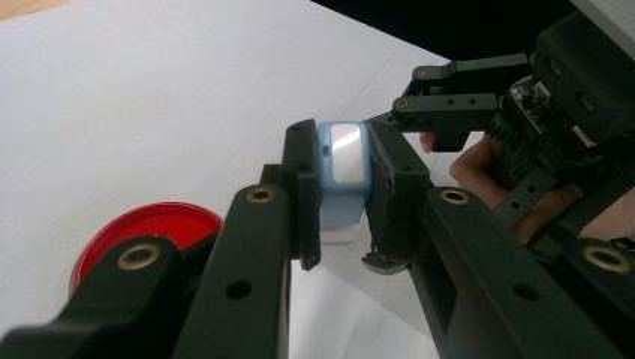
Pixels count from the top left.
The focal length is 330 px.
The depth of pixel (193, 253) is 0.075m.
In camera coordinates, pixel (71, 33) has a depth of 0.291m.
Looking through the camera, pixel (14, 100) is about 0.229m away.
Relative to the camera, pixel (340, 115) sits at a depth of 0.296m.
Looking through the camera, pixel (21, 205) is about 0.183m away.
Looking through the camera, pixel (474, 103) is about 0.156m away.
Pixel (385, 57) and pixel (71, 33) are 0.317m apart.
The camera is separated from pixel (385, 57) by 0.384m.
